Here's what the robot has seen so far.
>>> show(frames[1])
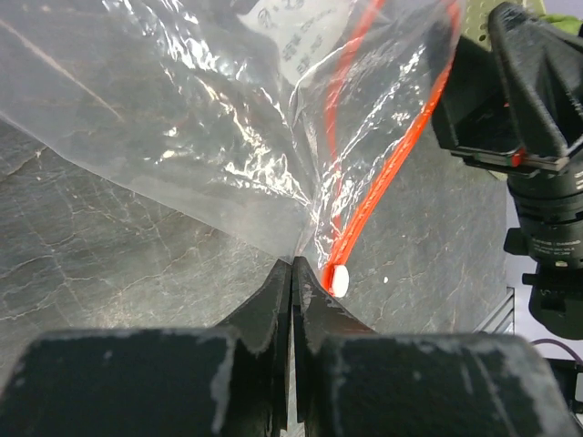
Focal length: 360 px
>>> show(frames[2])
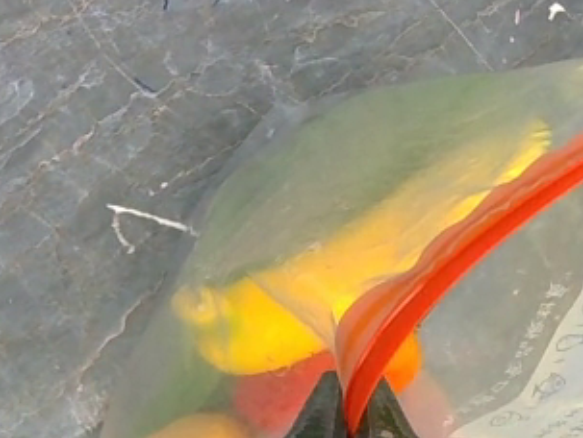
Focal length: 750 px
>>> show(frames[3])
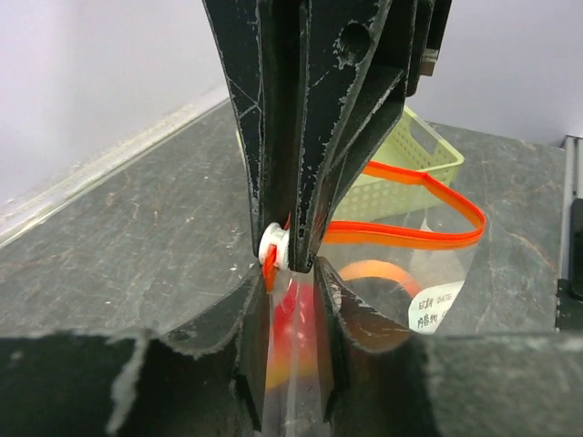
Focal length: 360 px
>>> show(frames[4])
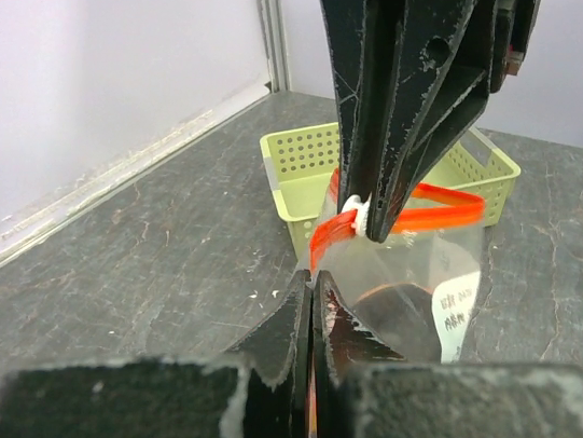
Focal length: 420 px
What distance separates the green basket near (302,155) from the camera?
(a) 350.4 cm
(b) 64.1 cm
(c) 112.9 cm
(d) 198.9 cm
(b) 64.1 cm
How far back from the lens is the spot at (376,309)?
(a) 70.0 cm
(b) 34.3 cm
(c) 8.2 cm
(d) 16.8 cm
(d) 16.8 cm
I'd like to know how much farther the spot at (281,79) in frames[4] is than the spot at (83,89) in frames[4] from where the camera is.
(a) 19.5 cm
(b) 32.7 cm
(b) 32.7 cm
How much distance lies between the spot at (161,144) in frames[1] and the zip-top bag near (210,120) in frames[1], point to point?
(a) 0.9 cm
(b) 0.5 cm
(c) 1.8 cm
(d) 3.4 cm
(d) 3.4 cm
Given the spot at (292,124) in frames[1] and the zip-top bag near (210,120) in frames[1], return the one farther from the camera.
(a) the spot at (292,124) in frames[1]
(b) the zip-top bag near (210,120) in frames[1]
(a) the spot at (292,124) in frames[1]
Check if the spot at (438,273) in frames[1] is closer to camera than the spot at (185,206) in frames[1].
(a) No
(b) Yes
(a) No
